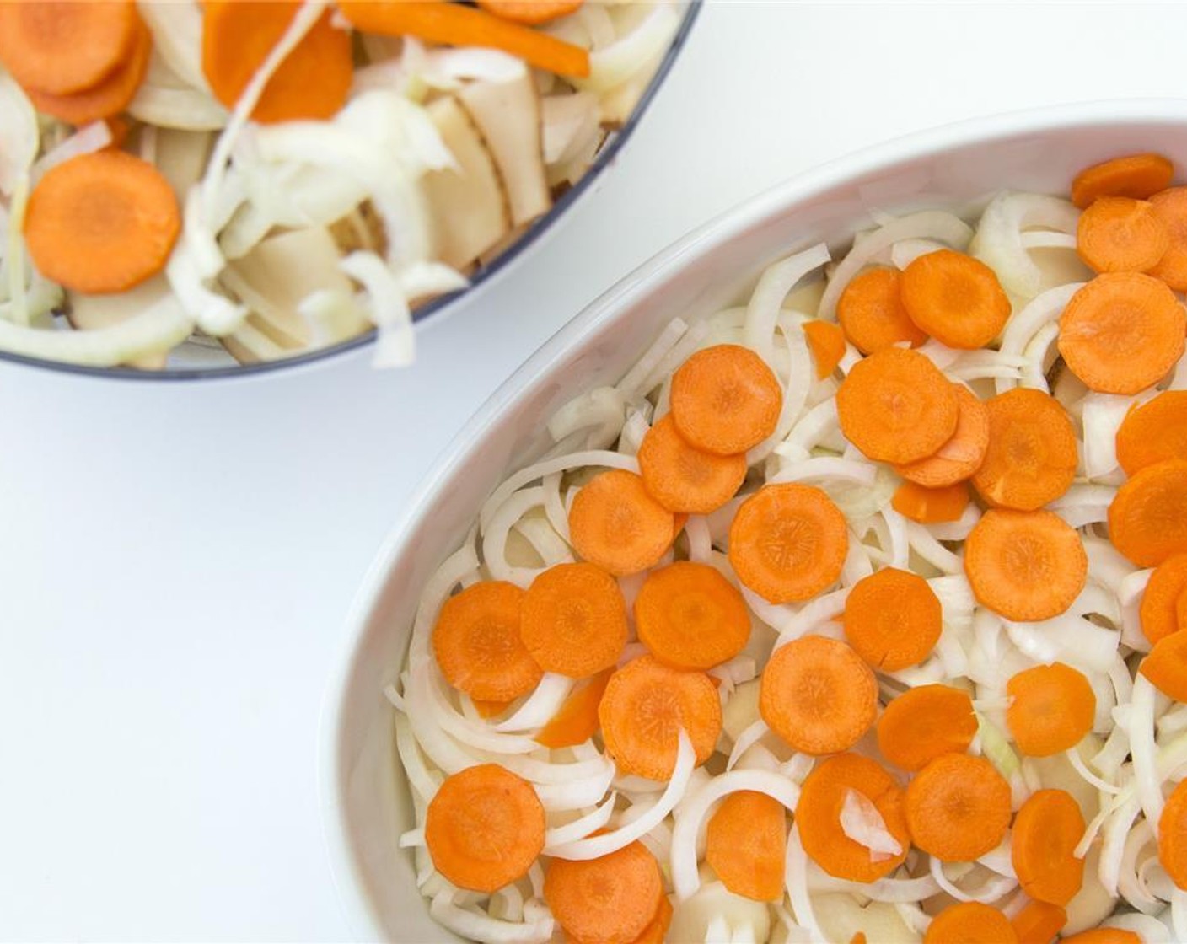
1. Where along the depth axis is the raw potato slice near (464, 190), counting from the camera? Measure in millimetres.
The raw potato slice near (464, 190) sits about 375 millimetres away.
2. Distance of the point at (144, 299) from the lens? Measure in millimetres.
Close to 382 millimetres.
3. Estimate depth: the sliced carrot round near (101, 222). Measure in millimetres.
373 millimetres or so.
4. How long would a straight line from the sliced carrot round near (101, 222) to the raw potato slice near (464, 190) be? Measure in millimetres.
About 75 millimetres.
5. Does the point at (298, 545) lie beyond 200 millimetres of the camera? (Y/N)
Y
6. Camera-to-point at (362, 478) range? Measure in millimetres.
The depth is 447 millimetres.
